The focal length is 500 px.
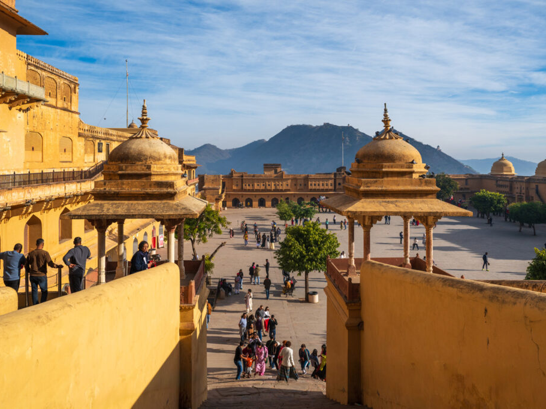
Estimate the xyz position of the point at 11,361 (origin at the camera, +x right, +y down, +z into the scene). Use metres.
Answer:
(-1.84, 1.11, 3.47)

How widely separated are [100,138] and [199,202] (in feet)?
88.0

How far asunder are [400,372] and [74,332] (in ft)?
14.0

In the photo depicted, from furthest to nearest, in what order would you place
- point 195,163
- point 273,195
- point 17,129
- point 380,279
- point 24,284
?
1. point 273,195
2. point 195,163
3. point 17,129
4. point 24,284
5. point 380,279

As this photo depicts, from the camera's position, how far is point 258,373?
13324 mm

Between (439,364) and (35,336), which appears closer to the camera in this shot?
(35,336)

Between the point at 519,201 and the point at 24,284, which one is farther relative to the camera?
the point at 519,201

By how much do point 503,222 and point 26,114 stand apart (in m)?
48.6

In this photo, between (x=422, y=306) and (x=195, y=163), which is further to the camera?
(x=195, y=163)

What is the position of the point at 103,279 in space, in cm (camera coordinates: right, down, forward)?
(-311, 139, 906)

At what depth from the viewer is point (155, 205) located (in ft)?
29.2

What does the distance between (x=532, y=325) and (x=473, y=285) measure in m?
0.95

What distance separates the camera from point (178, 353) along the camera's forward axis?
812 centimetres

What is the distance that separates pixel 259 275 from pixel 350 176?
17.2 metres

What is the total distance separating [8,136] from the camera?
56.5 feet

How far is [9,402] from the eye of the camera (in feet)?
11.2

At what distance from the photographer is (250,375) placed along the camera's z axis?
13.1 metres

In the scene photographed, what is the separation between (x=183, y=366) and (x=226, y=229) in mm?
41279

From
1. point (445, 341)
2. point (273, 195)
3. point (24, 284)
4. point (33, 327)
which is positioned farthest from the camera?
point (273, 195)

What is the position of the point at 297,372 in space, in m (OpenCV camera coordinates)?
(0.69, 4.72, 13.89)

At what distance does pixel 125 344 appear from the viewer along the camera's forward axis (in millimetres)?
5487

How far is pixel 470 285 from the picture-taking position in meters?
5.06

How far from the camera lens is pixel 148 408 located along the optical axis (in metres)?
6.25
